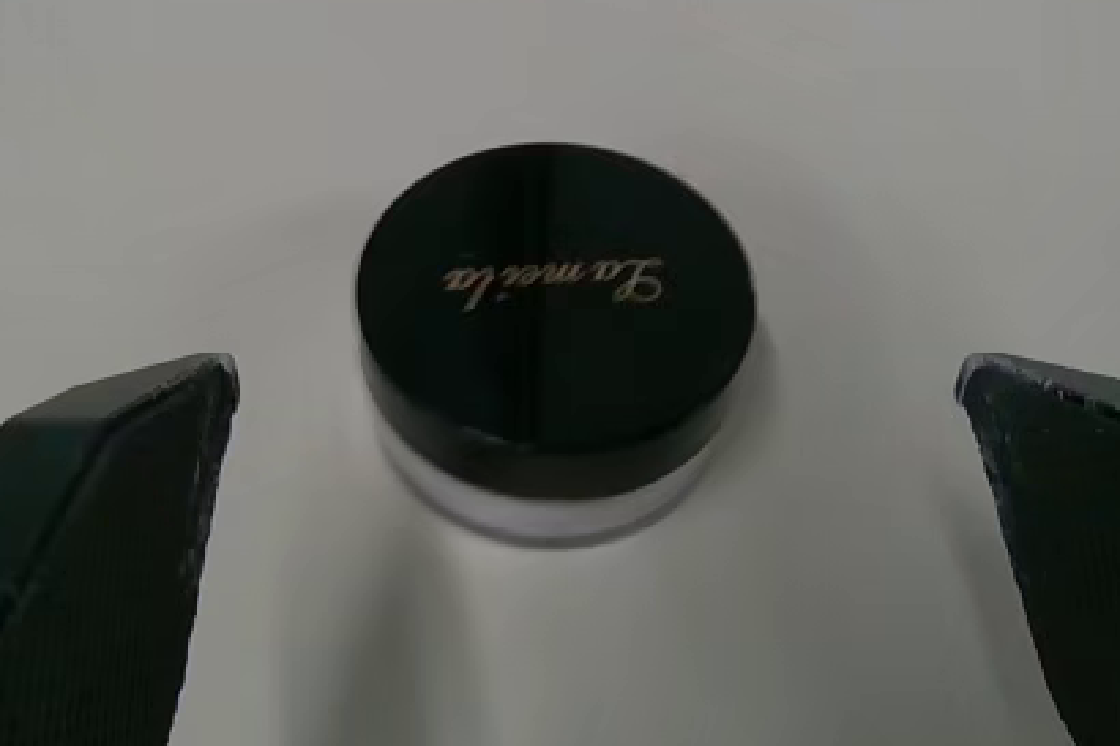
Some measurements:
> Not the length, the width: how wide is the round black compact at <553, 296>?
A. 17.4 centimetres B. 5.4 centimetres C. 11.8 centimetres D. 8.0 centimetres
B
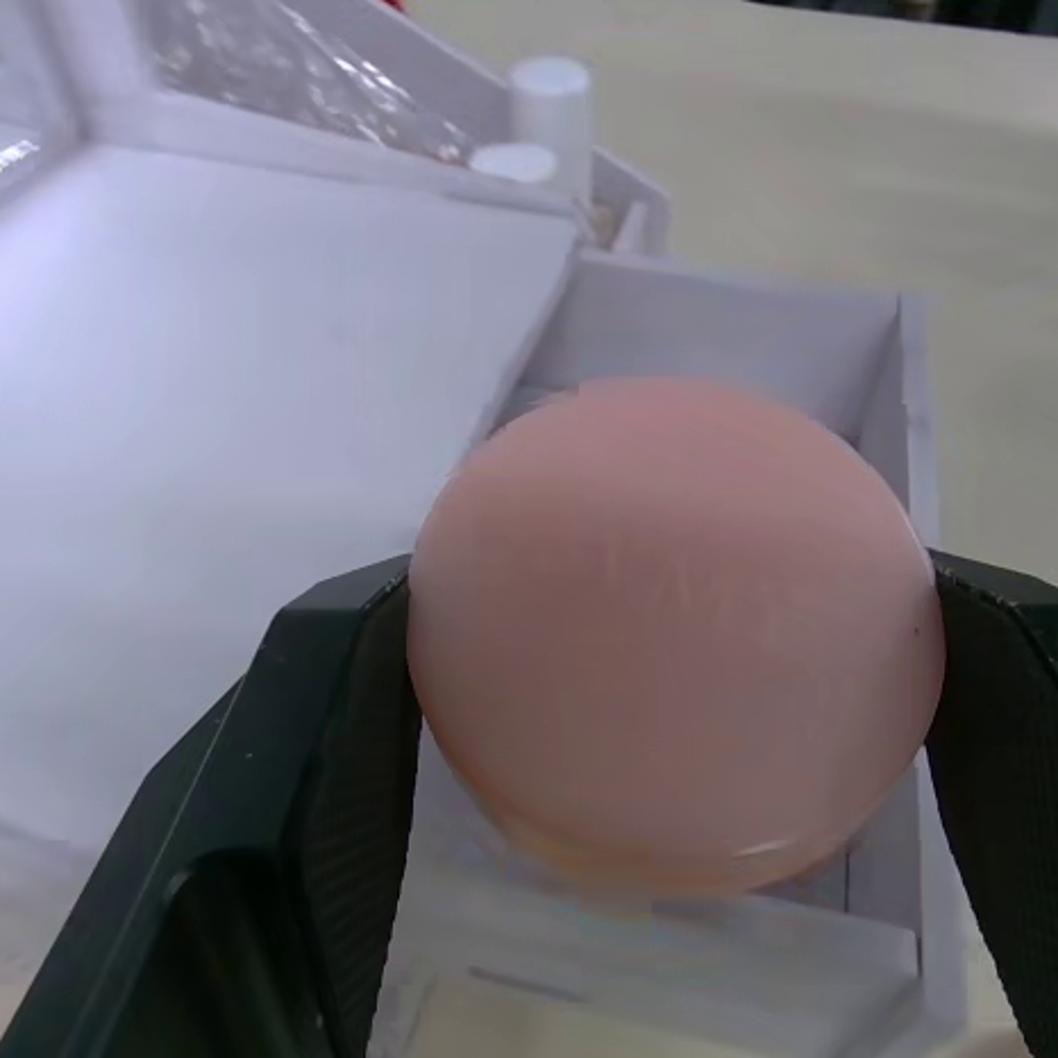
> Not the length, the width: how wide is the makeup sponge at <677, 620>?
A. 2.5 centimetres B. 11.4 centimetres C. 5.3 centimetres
C
